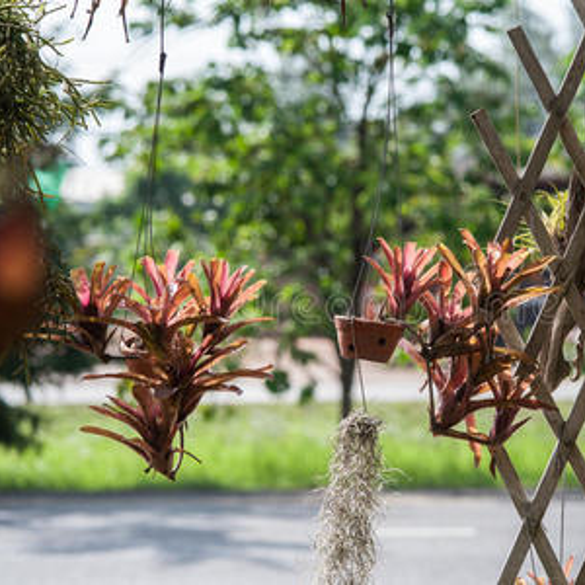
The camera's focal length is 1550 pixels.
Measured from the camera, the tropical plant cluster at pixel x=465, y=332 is 3.06 metres away.
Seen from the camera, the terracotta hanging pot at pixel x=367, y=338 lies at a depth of 3.19 metres.
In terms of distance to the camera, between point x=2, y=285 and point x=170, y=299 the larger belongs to point x=170, y=299.
